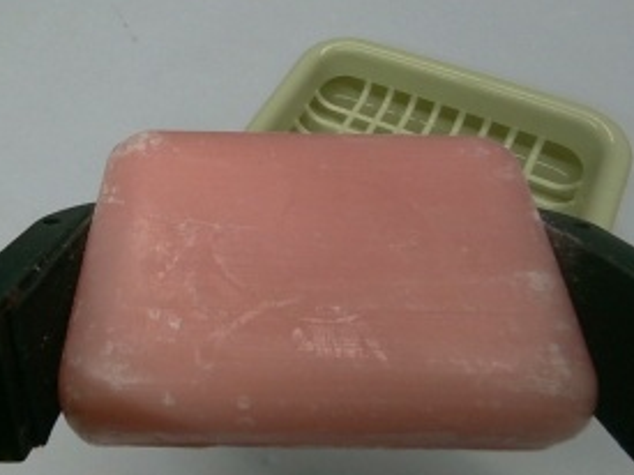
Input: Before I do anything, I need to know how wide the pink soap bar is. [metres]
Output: Approximately 0.050 m.
